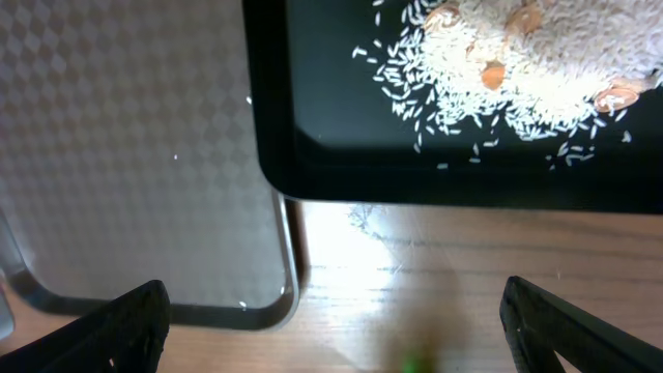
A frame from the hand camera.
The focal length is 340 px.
From the tips of the fingers, how far forward along the approach axis is the black tray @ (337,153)? Use metres. A rough figure will do. Tell me briefly. 0.14 metres ahead.
